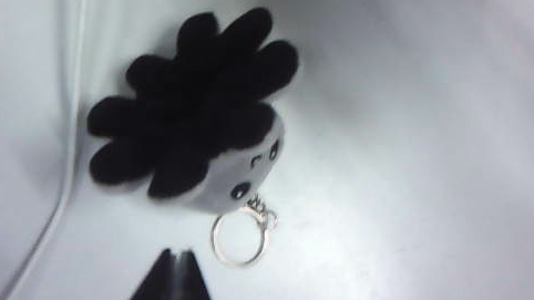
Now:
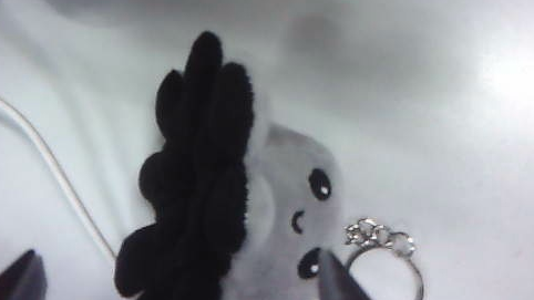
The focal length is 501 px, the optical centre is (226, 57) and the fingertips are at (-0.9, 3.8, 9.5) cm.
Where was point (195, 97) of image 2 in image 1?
[226, 44]
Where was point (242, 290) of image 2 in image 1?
[211, 177]
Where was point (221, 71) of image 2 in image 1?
[273, 42]
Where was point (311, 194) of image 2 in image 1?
[269, 151]
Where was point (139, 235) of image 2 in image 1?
[123, 101]
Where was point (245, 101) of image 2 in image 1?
[291, 69]
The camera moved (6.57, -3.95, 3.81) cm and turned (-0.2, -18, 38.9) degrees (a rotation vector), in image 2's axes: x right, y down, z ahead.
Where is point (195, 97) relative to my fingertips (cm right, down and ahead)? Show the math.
In image 1: (226, 44)
Lens distortion: small
Without the rotation = (226, 44) rotated by (0.2, 18, -38.9) degrees = (367, -9)
Shift in x = 367 − 195 = 172 px
Pixels from centre = 367 − 226 = 141 px
Depth = (focal length × move right − pixels from centre × move ahead) ÷ shift = (501 × 6.57 − 141 × 3.81) ÷ 172 = (3291.57 − 537.21) ÷ 172 = 2754.36 ÷ 172 = 16.0 cm
Right of the camera = (x − centre x) × depth ÷ focal length = (195 − 226) × 16.0 ÷ 501 = -1.0 cm
Down from the camera = (y − centre y) × depth ÷ focal length = (97 − 57) × 16.0 ÷ 501 = 1.3 cm
Offset = (right, down, depth) − fingertips = (-1.0, 1.3, 16.0) − (-0.9, 3.8, 9.5) = (-0.1, -2.5, 6.5) cm
Would the fingertips close on that exact spot? no
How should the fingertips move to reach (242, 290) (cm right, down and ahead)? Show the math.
In image 1: (211, 177)
Lens distortion: small
Without the rotation = (211, 177) rotated by (0.2, 18, -38.9) degrees = (445, 111)
Shift in x = 445 − 242 = 203 px
Pixels from centre = 445 − 226 = 219 px
Depth = (focal length × move right − pixels from centre × move ahead) ÷ shift = (501 × 6.57 − 219 × 3.81) ÷ 203 = (3291.57 − 834.39) ÷ 203 = 2457.18 ÷ 203 = 12.1 cm
Right of the camera = (x − centre x) × depth ÷ focal length = (242 − 226) × 12.1 ÷ 501 = 0.4 cm
Down from the camera = (y − centre y) × depth ÷ focal length = (290 − 57) × 12.1 ÷ 501 = 5.6 cm
Offset = (right, down, depth) − fingertips = (0.4, 5.6, 12.1) − (-0.9, 3.8, 9.5) = (1.3, 1.8, 2.6) cm
Would the fingertips close on that exact spot? no
